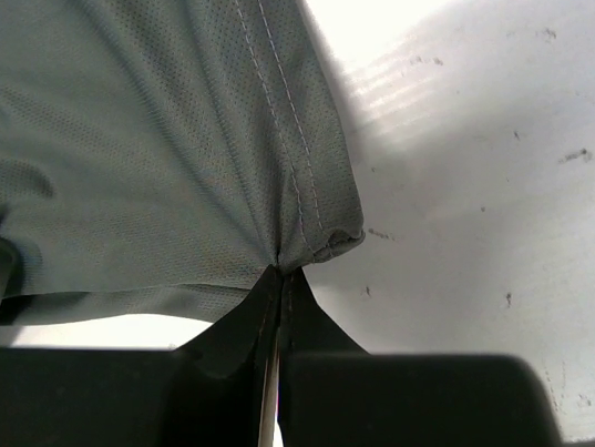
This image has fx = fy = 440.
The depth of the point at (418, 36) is 12.2 centimetres.
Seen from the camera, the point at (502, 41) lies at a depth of 11.8 centimetres.
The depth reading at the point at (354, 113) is 13.6 centimetres.
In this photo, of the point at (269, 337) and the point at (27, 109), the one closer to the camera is the point at (269, 337).
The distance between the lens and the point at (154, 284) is 17.5 centimetres.
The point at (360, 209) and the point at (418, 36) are 5.5 centimetres apart.
